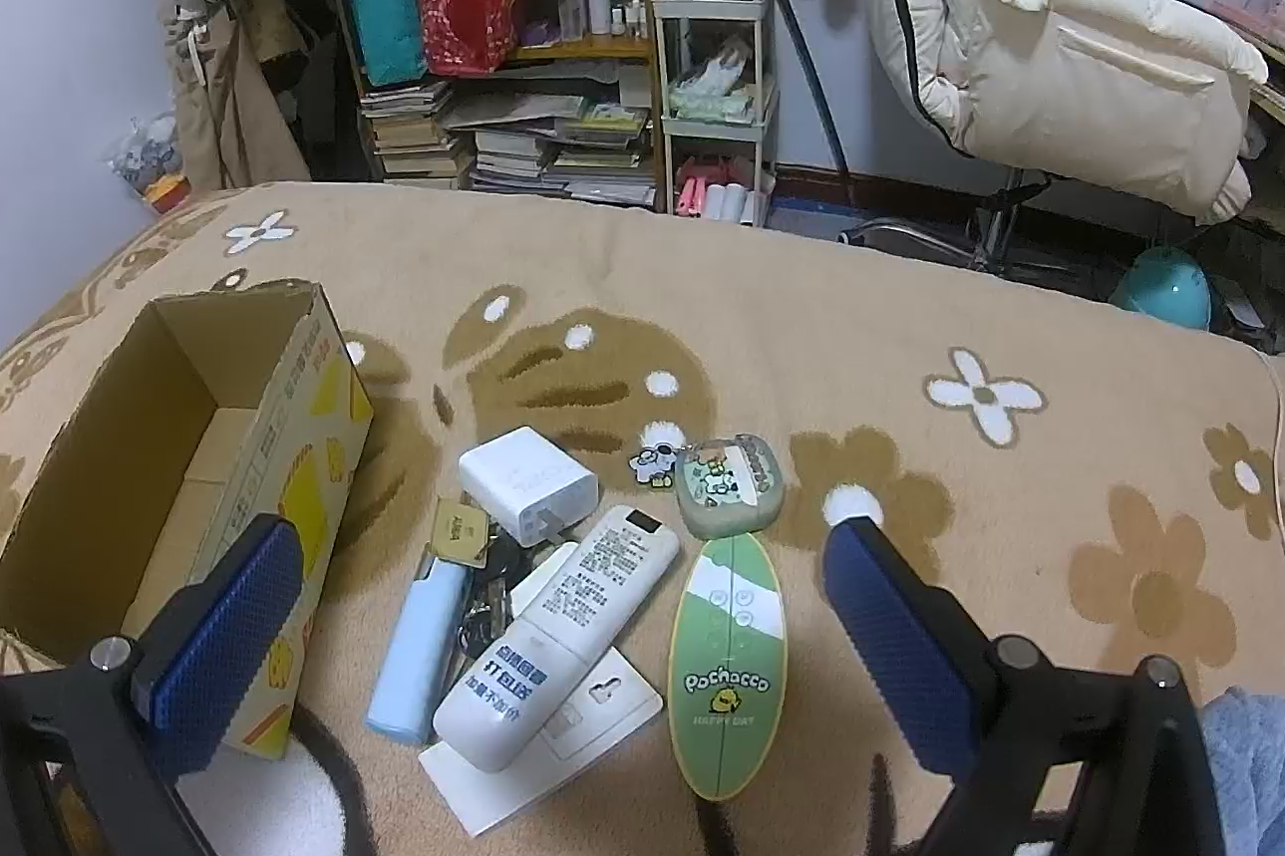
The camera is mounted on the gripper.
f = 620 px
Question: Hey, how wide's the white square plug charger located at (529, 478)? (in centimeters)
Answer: Roughly 6.8 centimeters.

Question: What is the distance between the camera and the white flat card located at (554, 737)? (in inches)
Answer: Roughly 8.9 inches.

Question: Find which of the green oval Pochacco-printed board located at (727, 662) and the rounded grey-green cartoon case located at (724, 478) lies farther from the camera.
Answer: The rounded grey-green cartoon case.

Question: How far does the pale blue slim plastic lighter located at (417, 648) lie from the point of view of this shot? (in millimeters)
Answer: Roughly 256 millimeters.

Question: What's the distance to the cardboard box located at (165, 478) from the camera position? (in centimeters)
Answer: Roughly 34.7 centimeters.

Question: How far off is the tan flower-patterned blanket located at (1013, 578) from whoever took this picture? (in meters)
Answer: Roughly 0.248 meters.

